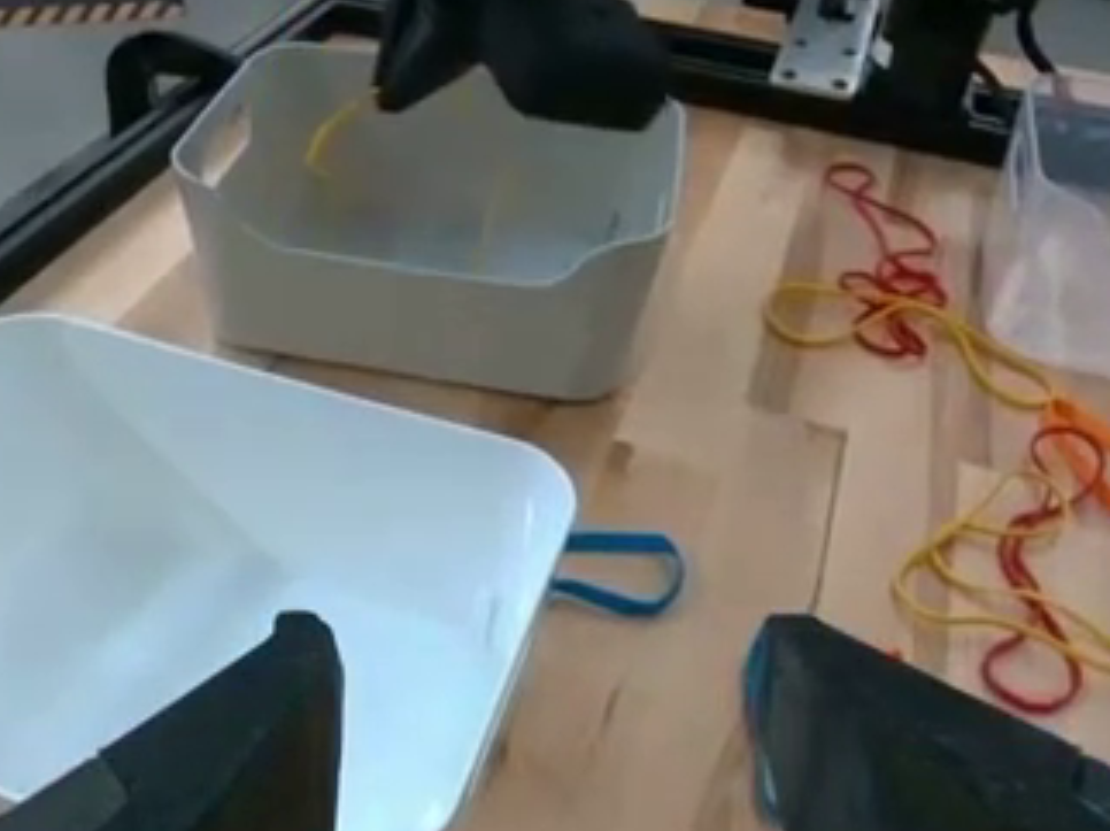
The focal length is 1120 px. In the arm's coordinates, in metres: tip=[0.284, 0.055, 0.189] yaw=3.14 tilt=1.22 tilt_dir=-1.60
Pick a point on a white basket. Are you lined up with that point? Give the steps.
White basket: pixel (136, 608)
Where the gripper would land, going straight down: below the picture
Error right in the picture ≈ -0.103 m
Error up in the picture ≈ 0.176 m
Picture right, in the arm's axes = (cos(yaw), sin(yaw)) = (cos(3.14), sin(3.14)) = (-1.000, 0.002)
Picture up, in the arm's axes = (-sin(yaw), cos(yaw)) = (-0.002, -1.000)
Move = error right × picture right + error up × picture up = -0.103 × (-1.000, 0.002) + 0.176 × (-0.002, -1.000) = (0.103, -0.176) m
New position = tip + move = (0.284, 0.055) + (0.103, -0.176) = (0.387, -0.121) m
Length of the move = √(0.103² + (-0.176)²) = 0.204 m
Lined up (within 0.02 m)? 0.204 ≥ 0.02, so no
